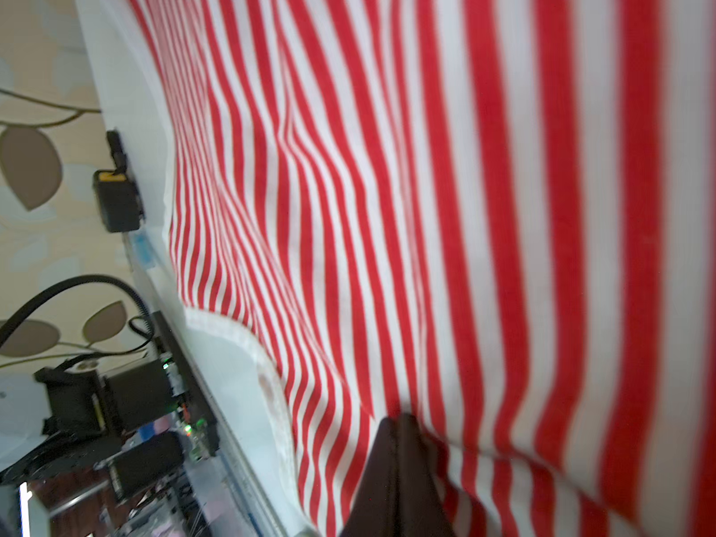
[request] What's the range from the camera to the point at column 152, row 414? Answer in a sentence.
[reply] From the lens, the point at column 152, row 414 is about 381 millimetres away.
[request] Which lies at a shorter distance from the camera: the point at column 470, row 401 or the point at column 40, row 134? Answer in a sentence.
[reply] From the camera's viewpoint, the closer of the point at column 470, row 401 and the point at column 40, row 134 is the point at column 470, row 401.
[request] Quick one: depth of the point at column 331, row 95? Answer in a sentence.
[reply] The camera sees the point at column 331, row 95 at a depth of 78 millimetres.
